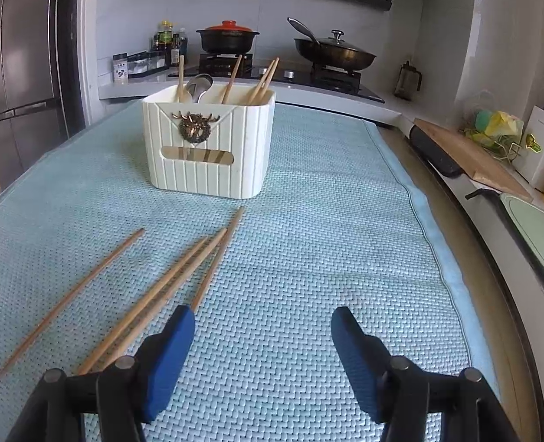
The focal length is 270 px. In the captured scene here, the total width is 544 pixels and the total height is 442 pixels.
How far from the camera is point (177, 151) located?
12.36 inches

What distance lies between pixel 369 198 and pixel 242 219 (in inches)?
8.16

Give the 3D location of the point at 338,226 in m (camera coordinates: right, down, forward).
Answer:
(0.085, 0.006, 0.335)

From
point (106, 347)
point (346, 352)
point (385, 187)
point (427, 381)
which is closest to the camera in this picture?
point (427, 381)

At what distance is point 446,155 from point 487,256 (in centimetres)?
23.6

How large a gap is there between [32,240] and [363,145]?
2.159ft

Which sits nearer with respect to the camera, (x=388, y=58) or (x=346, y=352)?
(x=346, y=352)

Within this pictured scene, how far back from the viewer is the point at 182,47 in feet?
3.521

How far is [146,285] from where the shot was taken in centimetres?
22.3

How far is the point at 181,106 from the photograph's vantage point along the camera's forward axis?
27.3 cm

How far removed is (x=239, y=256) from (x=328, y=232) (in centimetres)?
11.5

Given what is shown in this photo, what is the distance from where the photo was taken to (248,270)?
0.853ft

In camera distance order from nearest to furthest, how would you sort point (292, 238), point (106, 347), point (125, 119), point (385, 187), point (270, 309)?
1. point (106, 347)
2. point (270, 309)
3. point (292, 238)
4. point (385, 187)
5. point (125, 119)

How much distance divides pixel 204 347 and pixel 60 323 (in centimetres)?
14.1

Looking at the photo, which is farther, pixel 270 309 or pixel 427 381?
pixel 270 309

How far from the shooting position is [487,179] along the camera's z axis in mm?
370

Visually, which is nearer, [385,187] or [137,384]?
[137,384]

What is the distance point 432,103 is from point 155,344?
1.195 meters

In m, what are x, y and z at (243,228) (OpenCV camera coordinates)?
(-0.032, 0.008, 0.302)

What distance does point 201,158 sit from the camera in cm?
31.9

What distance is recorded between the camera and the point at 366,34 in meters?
1.019

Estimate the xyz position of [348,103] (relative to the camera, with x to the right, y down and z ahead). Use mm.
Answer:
(231, -358, 728)

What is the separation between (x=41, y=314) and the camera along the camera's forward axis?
0.174 m
